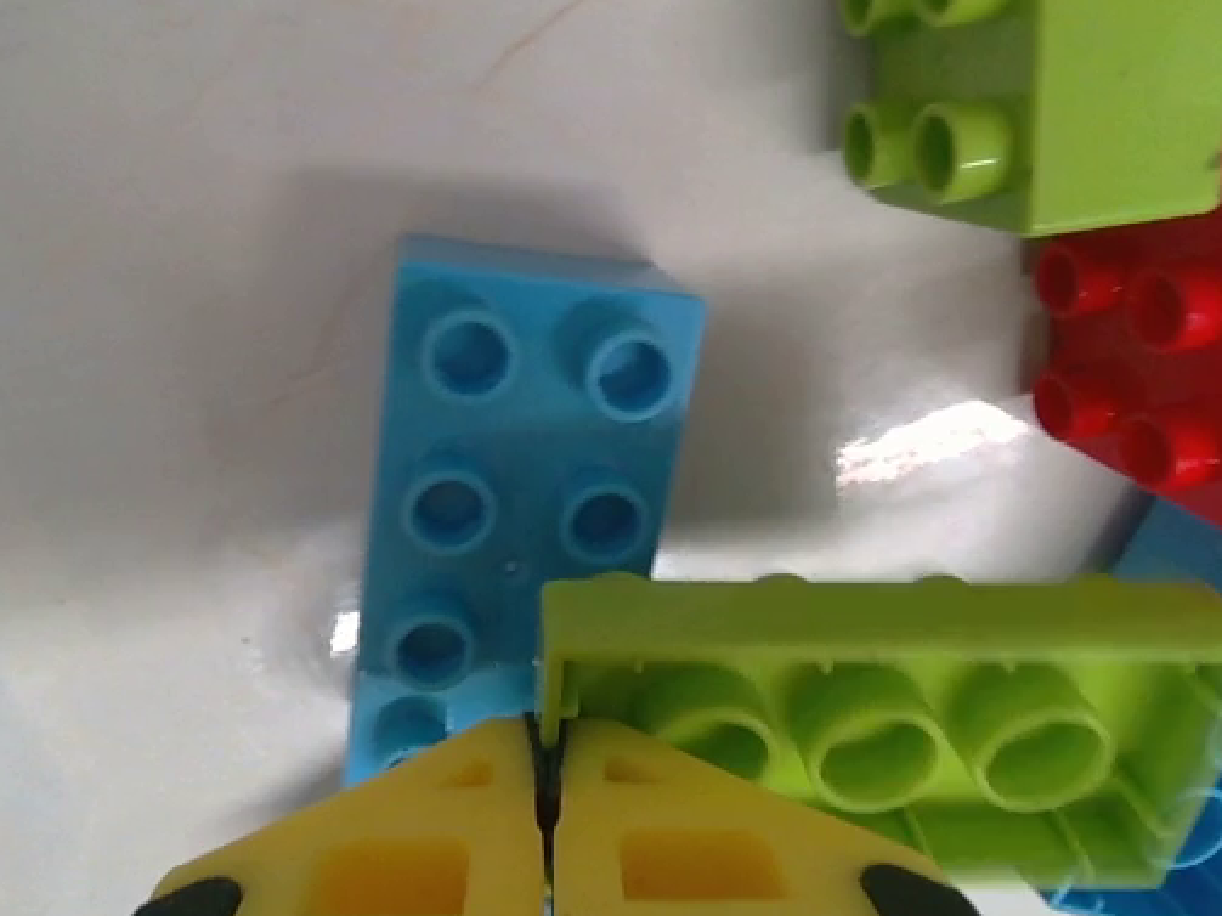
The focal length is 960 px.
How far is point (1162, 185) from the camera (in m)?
0.09
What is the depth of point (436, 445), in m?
0.10
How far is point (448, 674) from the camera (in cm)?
10.2
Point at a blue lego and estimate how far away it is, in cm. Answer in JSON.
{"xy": [538, 382], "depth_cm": 9.6}
